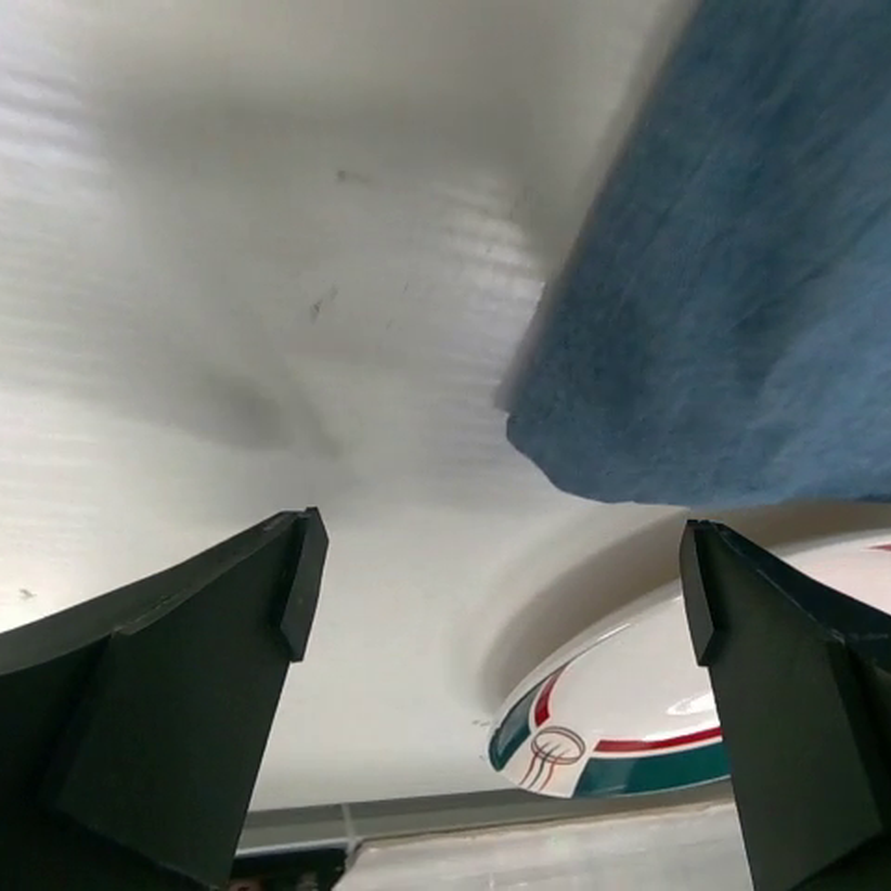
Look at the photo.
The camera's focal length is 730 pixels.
**Tell me how far the end effector's fingertips are from the plate at (654,695). Give it in millimetres. No need to be exact. Spell it out.**
One hundred eighty-seven millimetres.

